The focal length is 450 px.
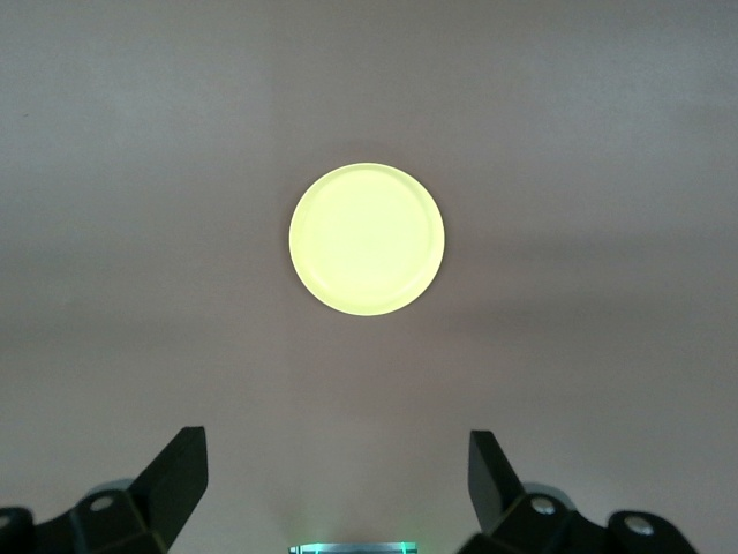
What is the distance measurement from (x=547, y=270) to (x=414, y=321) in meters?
0.180

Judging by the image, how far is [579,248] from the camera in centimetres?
55.8

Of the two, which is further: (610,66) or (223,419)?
(223,419)

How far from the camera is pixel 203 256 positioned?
0.552m

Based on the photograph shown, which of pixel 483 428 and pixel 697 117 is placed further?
pixel 483 428

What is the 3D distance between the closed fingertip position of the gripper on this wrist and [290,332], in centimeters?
42.8

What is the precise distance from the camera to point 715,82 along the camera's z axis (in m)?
0.510

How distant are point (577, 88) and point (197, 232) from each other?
0.479 meters

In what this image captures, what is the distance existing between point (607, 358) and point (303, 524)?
49.6 cm

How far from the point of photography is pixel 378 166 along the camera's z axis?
51.7 centimetres

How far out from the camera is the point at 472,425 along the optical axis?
621mm

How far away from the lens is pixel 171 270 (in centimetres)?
55.6

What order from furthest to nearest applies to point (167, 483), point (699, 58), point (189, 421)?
point (189, 421) > point (699, 58) > point (167, 483)

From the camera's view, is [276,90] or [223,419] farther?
[223,419]

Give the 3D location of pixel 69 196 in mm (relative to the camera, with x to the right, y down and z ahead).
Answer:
(-362, -98, 530)

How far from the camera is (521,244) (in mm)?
556

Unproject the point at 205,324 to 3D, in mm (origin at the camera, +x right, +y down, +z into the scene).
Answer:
(-215, 60, 575)

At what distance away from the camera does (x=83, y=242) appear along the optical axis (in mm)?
545

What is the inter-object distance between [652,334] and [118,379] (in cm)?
71.5

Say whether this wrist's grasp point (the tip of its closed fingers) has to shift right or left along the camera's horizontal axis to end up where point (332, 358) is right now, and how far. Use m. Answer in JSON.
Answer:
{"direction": "left", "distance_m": 0.041}

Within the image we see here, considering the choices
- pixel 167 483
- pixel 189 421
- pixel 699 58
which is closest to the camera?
pixel 167 483

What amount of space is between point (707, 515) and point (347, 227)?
68.5 cm

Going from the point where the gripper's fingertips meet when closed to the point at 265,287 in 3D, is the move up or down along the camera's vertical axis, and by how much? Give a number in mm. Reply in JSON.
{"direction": "up", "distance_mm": 48}

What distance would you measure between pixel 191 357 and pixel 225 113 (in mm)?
311

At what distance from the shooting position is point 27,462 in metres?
0.622

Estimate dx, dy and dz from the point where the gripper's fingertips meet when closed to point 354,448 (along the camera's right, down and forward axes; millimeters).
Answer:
(-14, 179, 463)

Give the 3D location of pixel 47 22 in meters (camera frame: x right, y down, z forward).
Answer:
(-0.353, -0.279, 0.482)
